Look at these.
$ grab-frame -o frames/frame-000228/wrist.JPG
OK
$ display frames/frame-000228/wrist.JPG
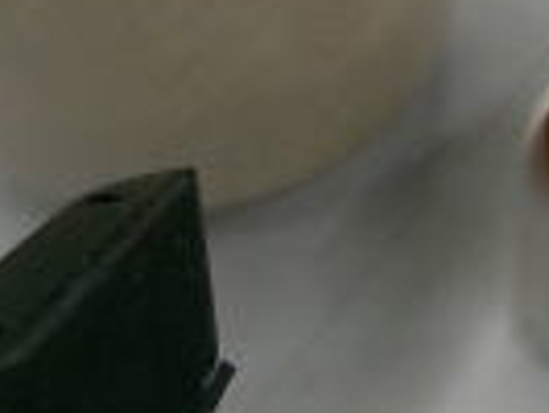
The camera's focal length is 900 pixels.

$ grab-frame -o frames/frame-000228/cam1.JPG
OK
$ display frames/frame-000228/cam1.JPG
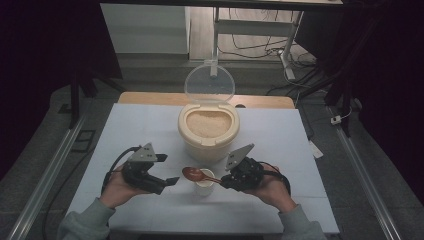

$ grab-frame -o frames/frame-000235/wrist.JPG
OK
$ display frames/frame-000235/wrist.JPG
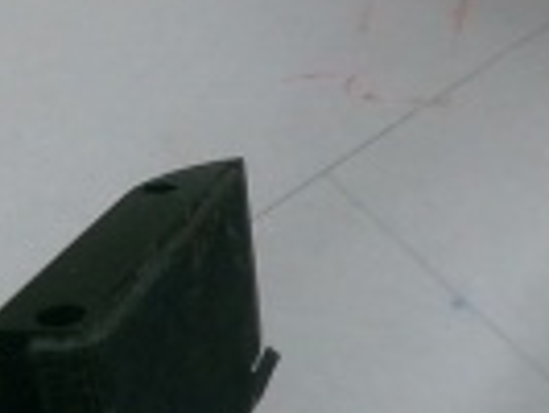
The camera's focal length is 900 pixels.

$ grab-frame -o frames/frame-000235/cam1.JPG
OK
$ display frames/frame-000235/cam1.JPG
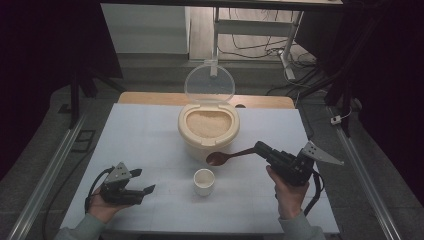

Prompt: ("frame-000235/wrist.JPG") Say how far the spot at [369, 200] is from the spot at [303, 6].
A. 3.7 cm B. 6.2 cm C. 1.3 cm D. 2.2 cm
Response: B

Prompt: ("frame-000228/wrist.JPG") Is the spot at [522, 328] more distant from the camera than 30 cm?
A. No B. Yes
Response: A

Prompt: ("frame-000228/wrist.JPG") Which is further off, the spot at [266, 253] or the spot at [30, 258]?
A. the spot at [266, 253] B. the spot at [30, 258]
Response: A

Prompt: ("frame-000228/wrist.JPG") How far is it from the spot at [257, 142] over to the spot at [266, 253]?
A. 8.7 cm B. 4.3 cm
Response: B

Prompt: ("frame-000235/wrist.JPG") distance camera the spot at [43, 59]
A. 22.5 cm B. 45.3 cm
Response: A

